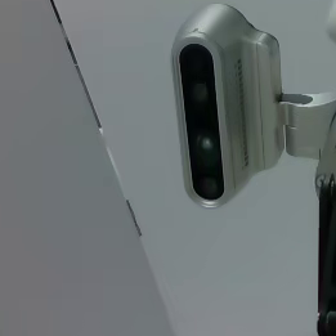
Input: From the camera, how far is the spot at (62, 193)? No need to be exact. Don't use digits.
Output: Eighty centimetres
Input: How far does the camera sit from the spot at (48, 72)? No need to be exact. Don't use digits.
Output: Eighty-five centimetres
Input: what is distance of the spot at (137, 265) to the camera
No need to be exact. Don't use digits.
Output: Ninety centimetres
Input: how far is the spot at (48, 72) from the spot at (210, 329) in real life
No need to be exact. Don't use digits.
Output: Thirty-five centimetres
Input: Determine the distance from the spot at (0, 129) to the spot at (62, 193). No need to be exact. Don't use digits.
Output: Ten centimetres
